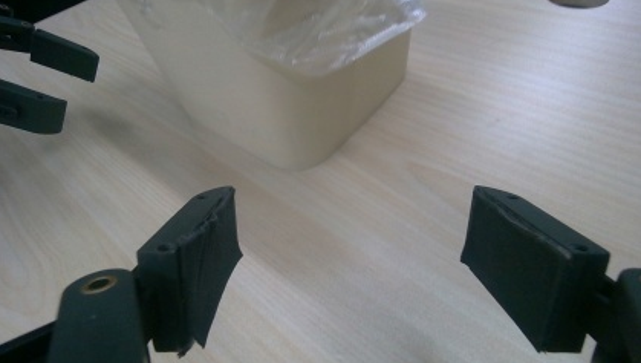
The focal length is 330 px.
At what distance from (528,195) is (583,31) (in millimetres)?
186

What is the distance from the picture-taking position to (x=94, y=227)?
21.1 centimetres

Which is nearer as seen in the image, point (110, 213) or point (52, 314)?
point (52, 314)

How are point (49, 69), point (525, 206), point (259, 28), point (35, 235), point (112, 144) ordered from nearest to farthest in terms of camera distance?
point (525, 206) < point (259, 28) < point (35, 235) < point (112, 144) < point (49, 69)

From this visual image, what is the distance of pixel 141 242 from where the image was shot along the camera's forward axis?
19.9 cm

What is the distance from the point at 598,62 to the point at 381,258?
23.0cm

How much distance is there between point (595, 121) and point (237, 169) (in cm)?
23.4

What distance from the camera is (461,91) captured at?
24.4 cm

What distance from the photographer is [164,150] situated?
24.6cm

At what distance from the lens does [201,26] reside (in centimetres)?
16.2

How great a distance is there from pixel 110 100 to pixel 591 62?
395 mm

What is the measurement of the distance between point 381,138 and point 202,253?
6.79 inches

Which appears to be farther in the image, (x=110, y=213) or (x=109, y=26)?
(x=109, y=26)

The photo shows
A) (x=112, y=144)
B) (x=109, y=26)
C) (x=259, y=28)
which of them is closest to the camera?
(x=259, y=28)

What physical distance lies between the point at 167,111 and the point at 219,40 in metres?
0.139

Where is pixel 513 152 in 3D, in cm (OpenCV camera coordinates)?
(11.9, -1.8, 20.4)

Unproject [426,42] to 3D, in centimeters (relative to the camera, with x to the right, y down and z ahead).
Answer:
(9.3, -12.2, 29.1)

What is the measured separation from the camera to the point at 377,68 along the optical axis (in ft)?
0.713

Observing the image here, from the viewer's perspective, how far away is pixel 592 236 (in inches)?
6.54

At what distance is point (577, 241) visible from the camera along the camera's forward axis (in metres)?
0.067

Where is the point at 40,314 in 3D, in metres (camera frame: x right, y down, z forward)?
(-0.151, 0.072, 0.179)

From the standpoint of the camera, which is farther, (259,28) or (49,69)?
(49,69)

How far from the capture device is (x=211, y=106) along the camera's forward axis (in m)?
0.222
